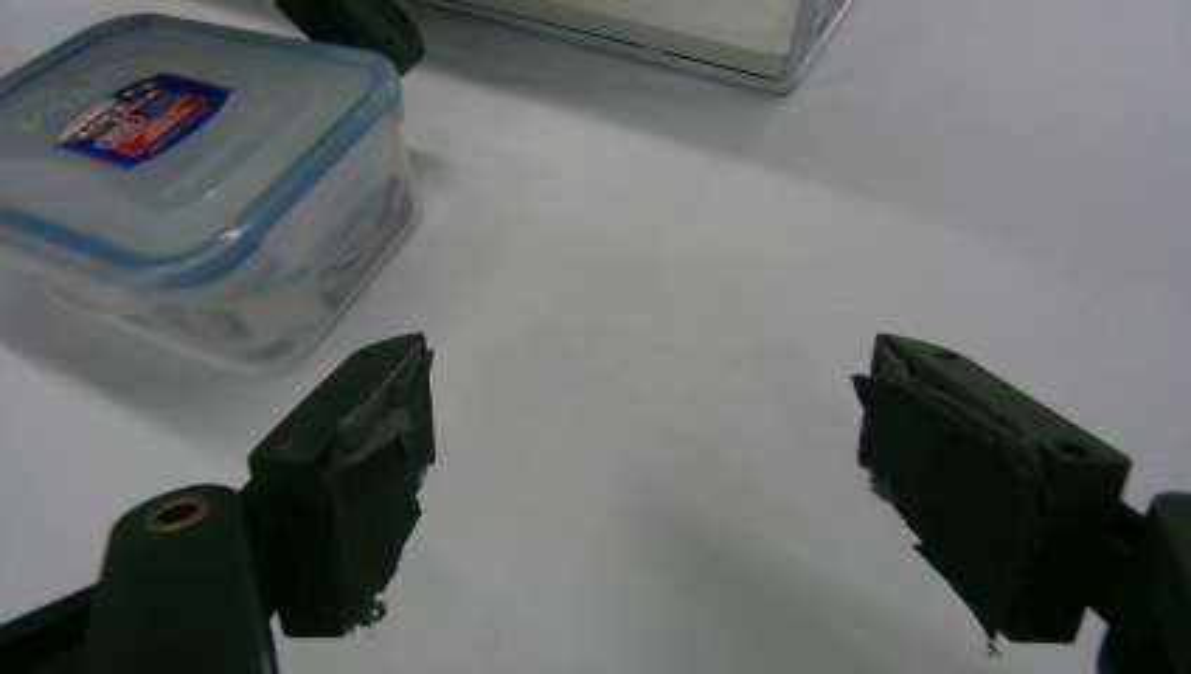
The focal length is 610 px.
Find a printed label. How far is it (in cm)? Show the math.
Pixel: (139, 122)
Edges: (85, 153), (207, 84)
Size in pixels = sqrt((207 - 85)^2 + (153 - 84)^2) = 140 px
Actual size ≈ 3.6 cm
Depth = focal length * actual size / size in pixels = 610 * 3.6 / 140 = 15.7 cm
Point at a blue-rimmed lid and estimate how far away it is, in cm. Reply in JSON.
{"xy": [181, 122], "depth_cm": 16.3}
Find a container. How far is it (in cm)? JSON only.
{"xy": [209, 209], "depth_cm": 14.2}
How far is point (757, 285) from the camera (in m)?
0.182
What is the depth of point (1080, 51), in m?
0.237
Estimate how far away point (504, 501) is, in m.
0.150
